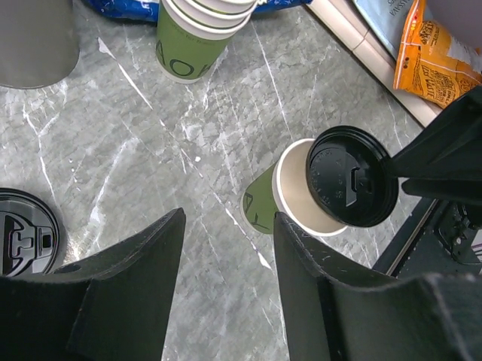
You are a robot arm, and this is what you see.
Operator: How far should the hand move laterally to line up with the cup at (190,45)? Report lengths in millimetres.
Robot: left 45
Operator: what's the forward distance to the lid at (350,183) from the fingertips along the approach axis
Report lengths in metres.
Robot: 0.088
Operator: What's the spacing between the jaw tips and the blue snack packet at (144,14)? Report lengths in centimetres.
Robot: 27.6
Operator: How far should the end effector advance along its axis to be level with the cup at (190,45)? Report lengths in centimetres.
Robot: 20.0
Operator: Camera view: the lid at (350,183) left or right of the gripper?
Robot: right
